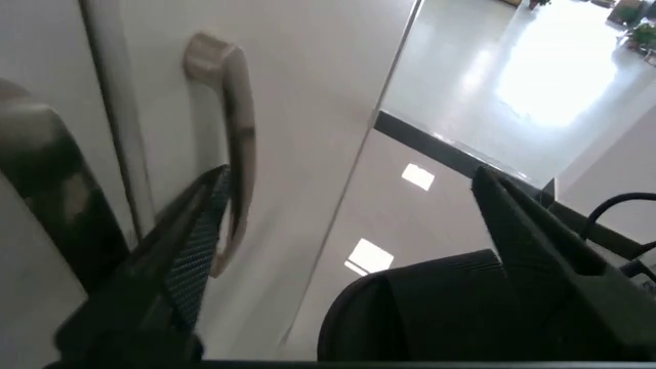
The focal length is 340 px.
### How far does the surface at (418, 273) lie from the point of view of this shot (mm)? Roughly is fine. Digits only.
234

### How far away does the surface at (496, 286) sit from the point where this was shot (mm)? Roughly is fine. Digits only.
218

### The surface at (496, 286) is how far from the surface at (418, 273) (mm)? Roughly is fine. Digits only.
50

